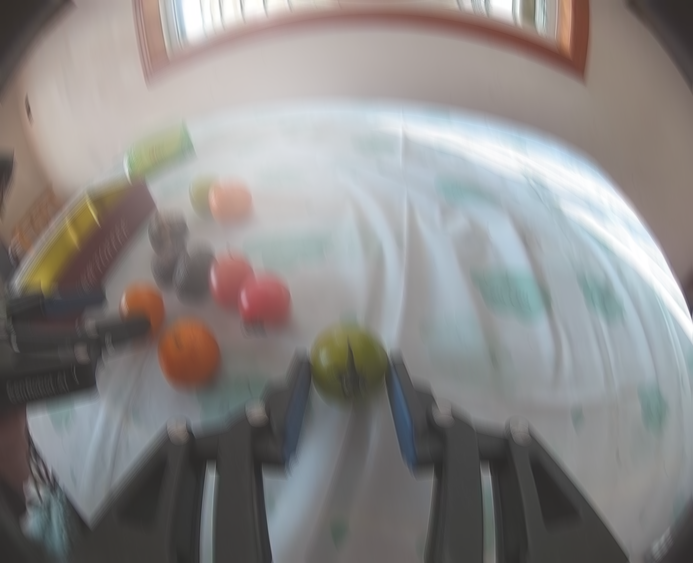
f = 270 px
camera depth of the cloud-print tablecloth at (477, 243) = 0.192 m
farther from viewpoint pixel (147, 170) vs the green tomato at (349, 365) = pixel (147, 170)
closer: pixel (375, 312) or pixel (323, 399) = pixel (323, 399)
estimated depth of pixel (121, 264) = 0.205 m
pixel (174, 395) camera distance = 0.129 m
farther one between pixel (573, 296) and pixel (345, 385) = pixel (573, 296)
